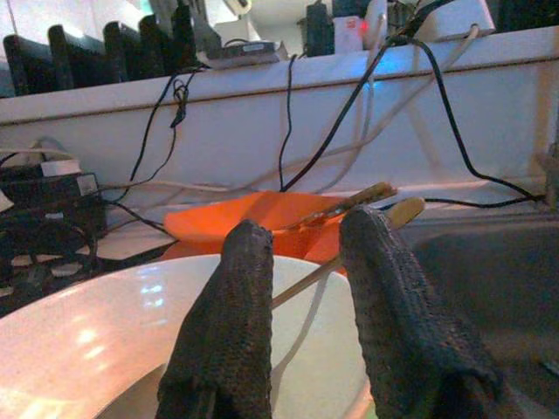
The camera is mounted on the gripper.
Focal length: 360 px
Of the surface at (161,92) and the surface at (123,278), the one nearer the lens is the surface at (123,278).
The vector from the surface at (161,92) to the surface at (259,57) has a length of 16.3 centimetres.
In the real scene, the surface at (306,270) and the surface at (123,278) are separated by 10.1 centimetres, point to point.
Comparing how far the surface at (306,270) and the surface at (405,140) are from the camera, the farther is the surface at (405,140).
The camera sees the surface at (345,177) at a depth of 53.5 centimetres.
Looking through the camera, the surface at (259,57) is about 47.3 centimetres away.
The distance between the camera and the surface at (138,156) comes out to 56.7 centimetres.
